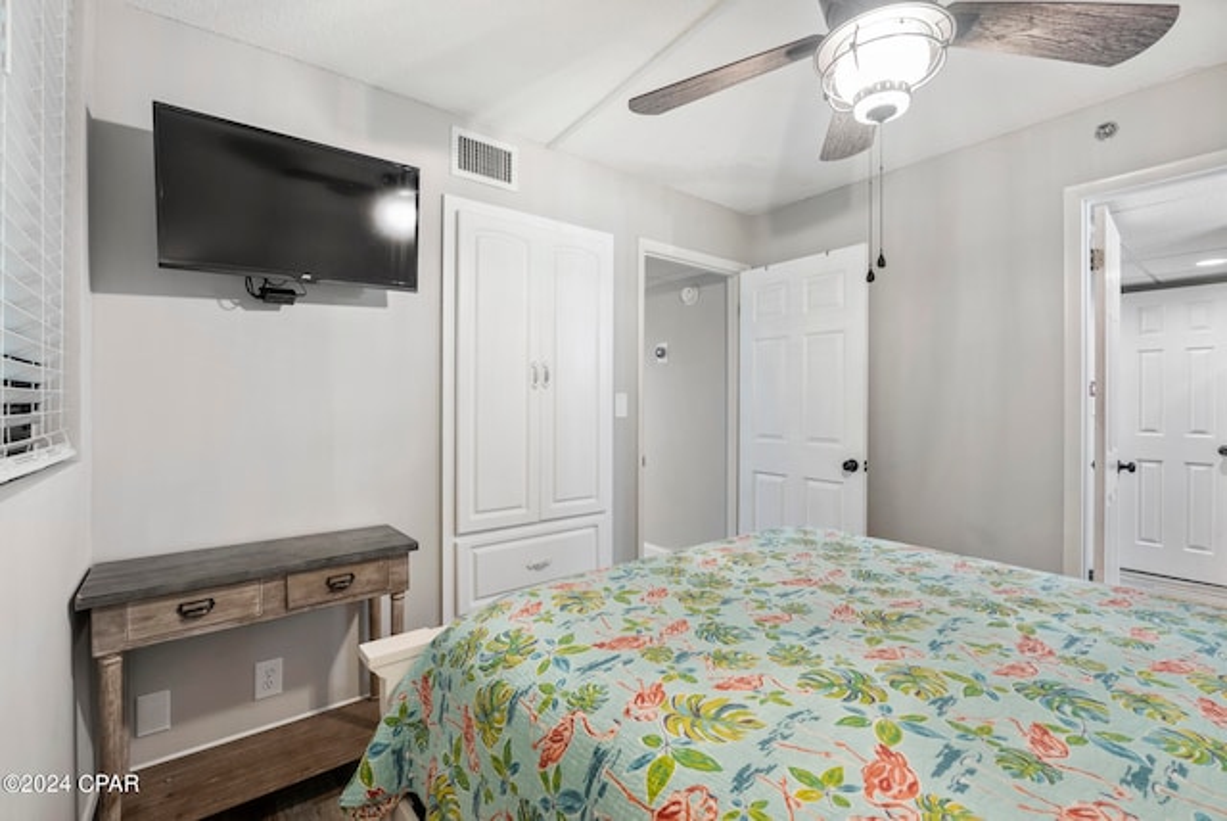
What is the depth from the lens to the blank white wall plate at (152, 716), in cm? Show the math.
Opposite edges: (152, 692), (152, 734)
Real span parallel to the image plane: about 14.2 cm
Span in the image = 734 - 692 = 42 px
Focal length: about 550 px
Distance from the camera = focal length * real span / span in the image = 550 * 14.2 / 42 = 186.0 cm
